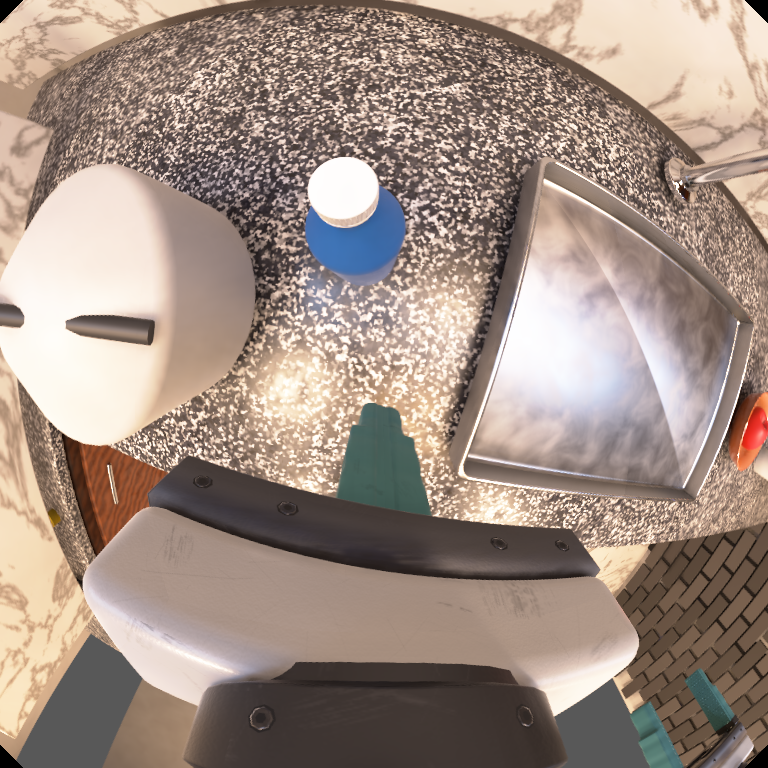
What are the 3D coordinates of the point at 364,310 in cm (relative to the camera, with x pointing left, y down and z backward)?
(2.2, -8.2, -34.9)

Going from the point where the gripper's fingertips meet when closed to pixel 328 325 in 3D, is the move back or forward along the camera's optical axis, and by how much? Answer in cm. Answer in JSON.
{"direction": "forward", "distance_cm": 16.9}

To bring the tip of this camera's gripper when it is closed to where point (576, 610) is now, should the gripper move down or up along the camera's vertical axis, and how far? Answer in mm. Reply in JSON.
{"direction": "down", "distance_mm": 24}

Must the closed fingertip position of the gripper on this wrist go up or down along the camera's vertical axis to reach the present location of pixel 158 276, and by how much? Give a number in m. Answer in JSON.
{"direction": "up", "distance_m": 0.089}

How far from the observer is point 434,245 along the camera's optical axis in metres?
0.332

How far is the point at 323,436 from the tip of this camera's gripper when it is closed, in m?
0.219

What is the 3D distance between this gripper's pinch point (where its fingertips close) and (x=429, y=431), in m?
0.215

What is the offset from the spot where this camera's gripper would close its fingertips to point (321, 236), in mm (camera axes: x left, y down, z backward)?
(33, -111, 12)

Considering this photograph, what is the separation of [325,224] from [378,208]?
0.031 metres

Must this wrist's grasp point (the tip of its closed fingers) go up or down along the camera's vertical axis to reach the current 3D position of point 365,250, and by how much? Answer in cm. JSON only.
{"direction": "up", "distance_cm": 10.3}

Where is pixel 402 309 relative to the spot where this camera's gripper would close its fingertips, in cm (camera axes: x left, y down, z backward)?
(-2.5, -10.7, -16.6)

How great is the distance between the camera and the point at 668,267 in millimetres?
315

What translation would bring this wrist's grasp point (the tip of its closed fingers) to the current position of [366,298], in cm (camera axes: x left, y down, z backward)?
(1.6, -11.9, -16.2)

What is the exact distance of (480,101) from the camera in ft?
0.916

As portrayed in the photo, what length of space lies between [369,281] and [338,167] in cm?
16.2

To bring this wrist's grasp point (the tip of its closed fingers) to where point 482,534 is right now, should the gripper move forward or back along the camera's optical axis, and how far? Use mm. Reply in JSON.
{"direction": "back", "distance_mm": 114}

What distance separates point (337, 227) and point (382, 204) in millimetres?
32

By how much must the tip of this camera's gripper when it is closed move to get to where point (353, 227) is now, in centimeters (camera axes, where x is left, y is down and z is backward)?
(1.2, -10.6, 3.1)

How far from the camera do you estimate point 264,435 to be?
1.266 feet

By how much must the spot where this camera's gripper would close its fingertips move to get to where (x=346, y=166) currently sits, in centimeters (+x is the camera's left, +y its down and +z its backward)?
(1.3, -12.0, 6.6)
